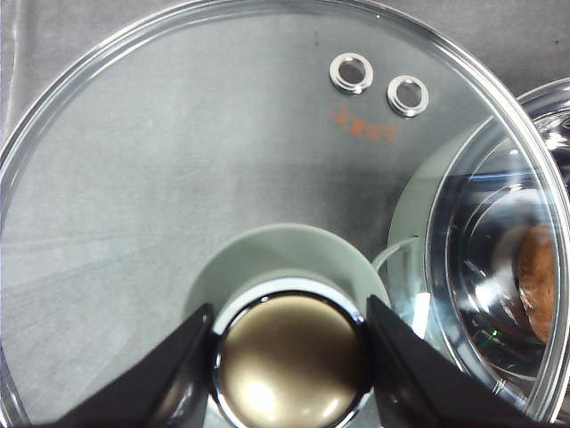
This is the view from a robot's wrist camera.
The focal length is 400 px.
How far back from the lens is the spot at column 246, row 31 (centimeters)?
43.2
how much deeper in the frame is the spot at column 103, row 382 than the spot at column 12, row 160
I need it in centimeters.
24.9
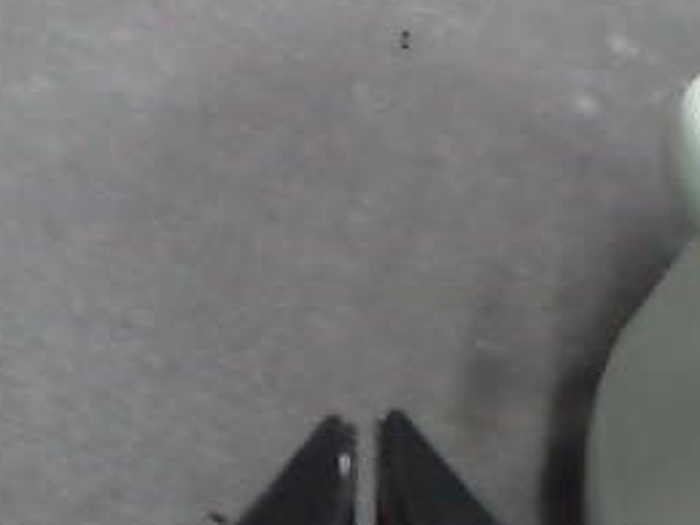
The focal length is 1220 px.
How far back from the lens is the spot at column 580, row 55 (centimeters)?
53.3
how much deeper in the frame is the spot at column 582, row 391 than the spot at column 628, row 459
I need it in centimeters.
8.8
